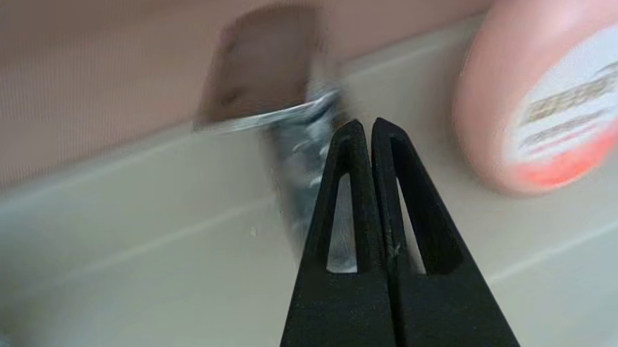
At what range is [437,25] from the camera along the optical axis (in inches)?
10.66

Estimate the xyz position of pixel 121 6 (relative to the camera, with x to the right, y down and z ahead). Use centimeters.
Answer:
(-8.5, -7.6, 20.6)

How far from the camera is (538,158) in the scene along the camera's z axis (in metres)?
0.244

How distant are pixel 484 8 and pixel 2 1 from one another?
251 mm

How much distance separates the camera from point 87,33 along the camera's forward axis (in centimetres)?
20.9

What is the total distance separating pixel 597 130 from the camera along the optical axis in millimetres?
243

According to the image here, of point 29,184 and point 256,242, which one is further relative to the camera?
point 256,242

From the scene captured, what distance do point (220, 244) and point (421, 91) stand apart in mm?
162

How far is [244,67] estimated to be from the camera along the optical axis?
0.175 metres

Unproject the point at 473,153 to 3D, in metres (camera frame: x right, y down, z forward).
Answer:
(0.095, -0.011, 0.261)

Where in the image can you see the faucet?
(298, 128)

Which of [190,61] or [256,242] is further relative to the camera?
[256,242]

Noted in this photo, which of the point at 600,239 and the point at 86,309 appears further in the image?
the point at 86,309

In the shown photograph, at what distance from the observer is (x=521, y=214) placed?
0.268m

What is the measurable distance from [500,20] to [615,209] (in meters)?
0.139

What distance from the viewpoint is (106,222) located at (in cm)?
27.5

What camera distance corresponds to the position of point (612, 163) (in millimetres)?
275

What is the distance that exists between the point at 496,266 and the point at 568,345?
99 millimetres
